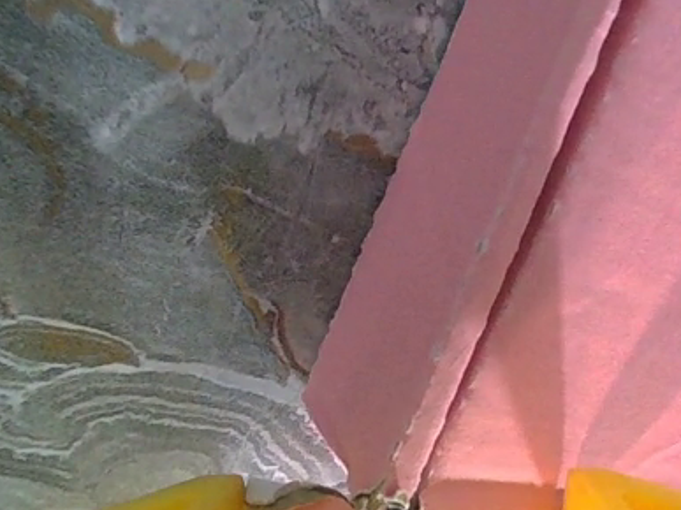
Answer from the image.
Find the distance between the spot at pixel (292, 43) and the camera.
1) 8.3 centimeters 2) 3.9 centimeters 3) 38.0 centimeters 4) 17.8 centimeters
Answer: 1) 8.3 centimeters
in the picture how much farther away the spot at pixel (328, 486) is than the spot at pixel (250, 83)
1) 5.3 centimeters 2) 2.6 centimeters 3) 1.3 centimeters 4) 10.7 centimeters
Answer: 2) 2.6 centimeters
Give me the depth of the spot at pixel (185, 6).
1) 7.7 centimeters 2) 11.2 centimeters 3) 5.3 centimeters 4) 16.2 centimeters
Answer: 1) 7.7 centimeters
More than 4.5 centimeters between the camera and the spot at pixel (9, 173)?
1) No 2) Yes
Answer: 2) Yes
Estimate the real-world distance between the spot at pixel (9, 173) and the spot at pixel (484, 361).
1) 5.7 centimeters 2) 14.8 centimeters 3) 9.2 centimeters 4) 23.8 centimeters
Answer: 1) 5.7 centimeters
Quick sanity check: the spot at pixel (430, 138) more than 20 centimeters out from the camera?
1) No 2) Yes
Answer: 1) No
